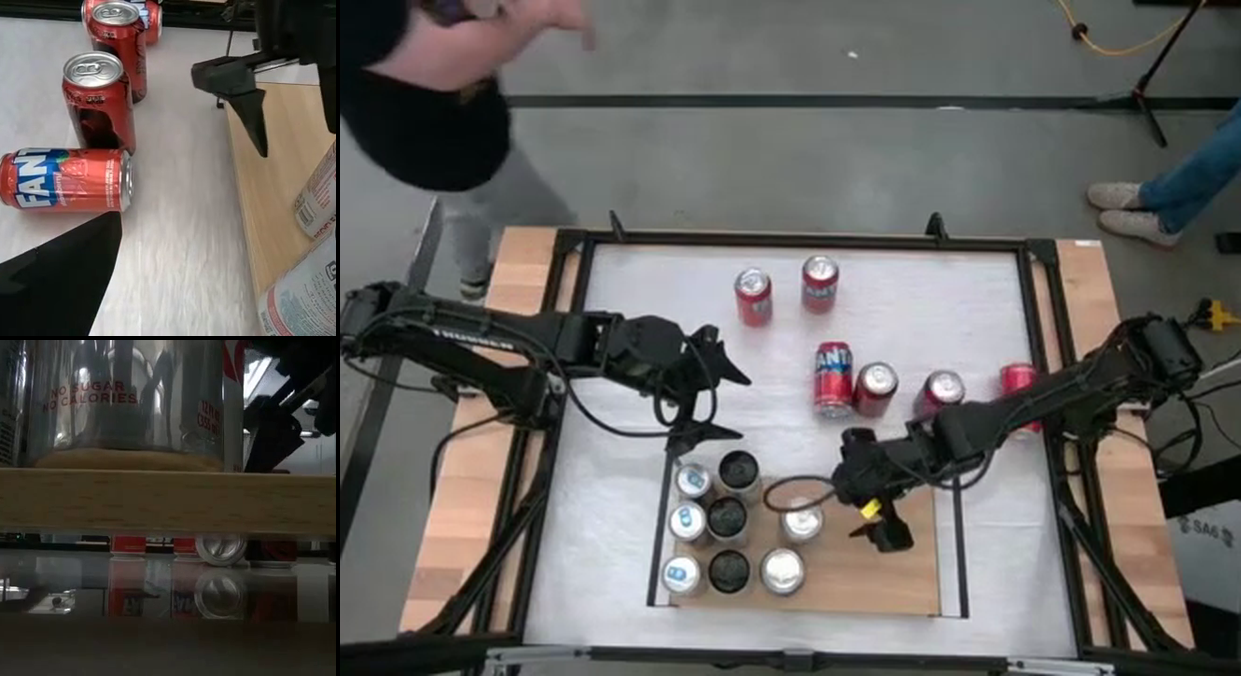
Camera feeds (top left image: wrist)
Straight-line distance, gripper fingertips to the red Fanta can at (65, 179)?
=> Around 219 mm, I'd say.
